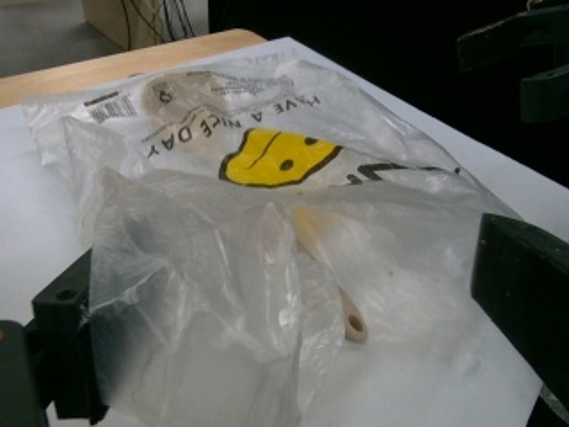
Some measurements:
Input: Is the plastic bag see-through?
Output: Yes, mostly.
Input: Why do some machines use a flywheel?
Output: A flywheel stores rotational energy and helps keep the machine's speed steady.
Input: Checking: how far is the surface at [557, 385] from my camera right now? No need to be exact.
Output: 3 in
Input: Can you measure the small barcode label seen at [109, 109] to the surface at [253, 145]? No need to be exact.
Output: 5 in
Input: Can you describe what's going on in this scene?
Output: A crumpled, translucent plastic bag with a yellow smiley face lies on a white surface, with a tan handle with a hole in its end showing near the middle. Dark gripper parts reach in from both sides. Behind it are a wooden tabletop edge, some cables and a dark background.
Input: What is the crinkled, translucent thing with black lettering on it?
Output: It is a plastic carrier bag.
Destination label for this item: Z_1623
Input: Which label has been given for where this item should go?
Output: Z_1623
